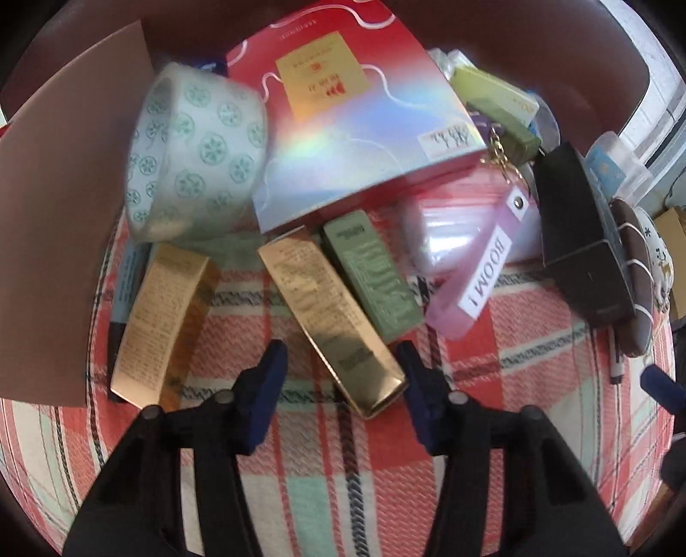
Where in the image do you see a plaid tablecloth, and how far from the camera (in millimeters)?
(386, 492), 95 millimeters

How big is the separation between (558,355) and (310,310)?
16.4 cm

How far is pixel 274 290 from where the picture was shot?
13.0 centimetres

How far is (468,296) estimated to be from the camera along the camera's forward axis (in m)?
0.11

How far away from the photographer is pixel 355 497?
0.304 feet

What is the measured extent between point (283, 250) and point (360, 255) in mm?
34

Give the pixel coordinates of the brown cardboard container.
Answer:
(55, 214)

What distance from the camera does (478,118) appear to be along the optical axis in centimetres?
13.8

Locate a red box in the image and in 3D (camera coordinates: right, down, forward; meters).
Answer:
[351,128], at (0.003, -0.061, 0.094)

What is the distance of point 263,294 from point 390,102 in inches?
4.21

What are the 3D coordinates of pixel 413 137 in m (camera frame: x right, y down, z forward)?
(0.027, -0.054, 0.087)

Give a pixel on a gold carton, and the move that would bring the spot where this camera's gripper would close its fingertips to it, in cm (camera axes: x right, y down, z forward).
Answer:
[330, 317], offset (-0.5, -2.1, -3.3)

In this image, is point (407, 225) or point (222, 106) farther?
point (407, 225)

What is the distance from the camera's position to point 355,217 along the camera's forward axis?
121 millimetres

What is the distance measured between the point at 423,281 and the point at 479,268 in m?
0.03

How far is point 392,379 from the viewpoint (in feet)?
0.30

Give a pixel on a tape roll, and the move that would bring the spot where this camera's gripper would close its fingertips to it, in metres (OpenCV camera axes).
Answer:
[193,158], offset (-0.055, -0.080, -0.053)

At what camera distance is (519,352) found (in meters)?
0.13

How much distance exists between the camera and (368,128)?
9.2 cm

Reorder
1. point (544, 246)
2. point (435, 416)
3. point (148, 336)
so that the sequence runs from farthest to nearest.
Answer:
point (544, 246)
point (148, 336)
point (435, 416)

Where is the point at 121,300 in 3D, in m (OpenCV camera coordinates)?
(-0.119, 0.011, 0.103)

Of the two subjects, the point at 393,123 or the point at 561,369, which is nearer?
the point at 393,123
